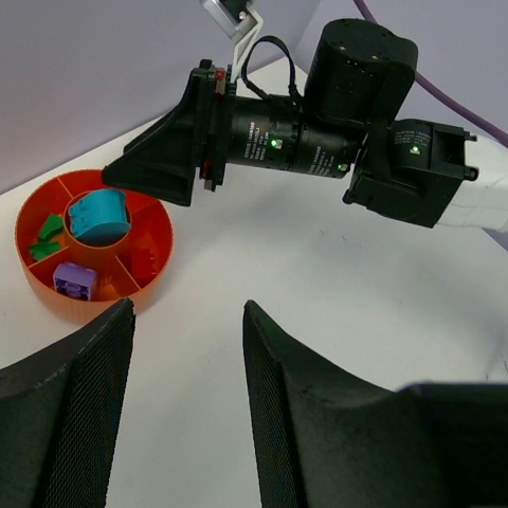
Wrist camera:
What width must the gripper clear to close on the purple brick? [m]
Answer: 0.034 m, roughly.
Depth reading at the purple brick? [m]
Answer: Estimated at 0.343 m.
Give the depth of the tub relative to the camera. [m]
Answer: Its depth is about 0.386 m.
